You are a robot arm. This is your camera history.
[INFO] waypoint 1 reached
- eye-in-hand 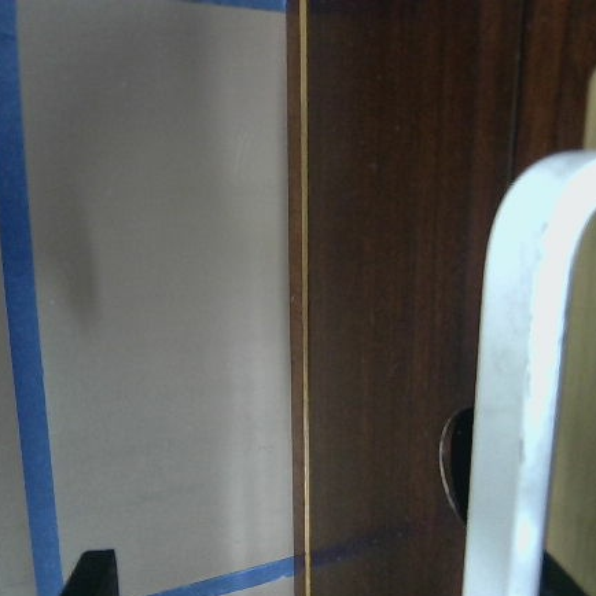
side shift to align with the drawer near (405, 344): 3.3 cm to the right
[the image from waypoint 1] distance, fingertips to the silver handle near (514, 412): 7.4 cm
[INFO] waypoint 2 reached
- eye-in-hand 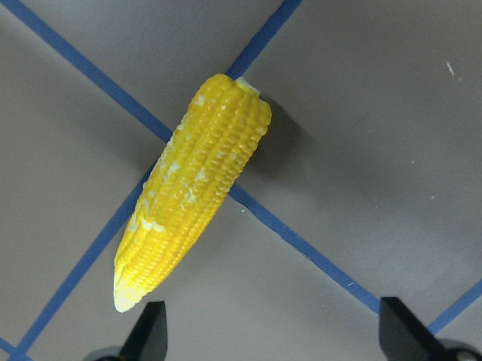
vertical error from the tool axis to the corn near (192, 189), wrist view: 4.8 cm up
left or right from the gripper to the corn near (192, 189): left
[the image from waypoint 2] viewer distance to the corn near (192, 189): 20.6 cm
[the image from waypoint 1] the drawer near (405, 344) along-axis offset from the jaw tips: 4.3 cm
